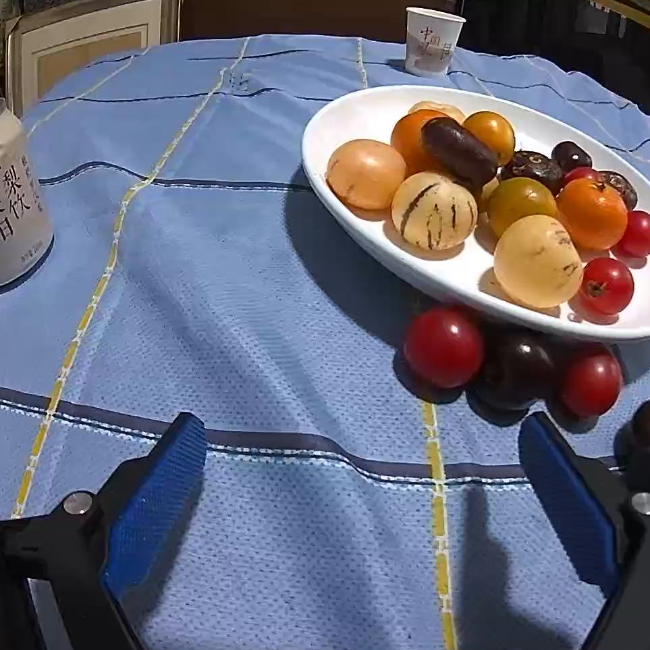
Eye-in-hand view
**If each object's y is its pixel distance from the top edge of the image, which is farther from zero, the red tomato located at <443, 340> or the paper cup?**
the red tomato

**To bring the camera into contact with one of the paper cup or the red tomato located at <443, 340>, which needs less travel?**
the red tomato

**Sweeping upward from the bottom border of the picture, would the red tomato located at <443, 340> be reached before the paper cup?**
yes

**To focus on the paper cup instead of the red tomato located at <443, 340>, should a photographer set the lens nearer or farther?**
farther

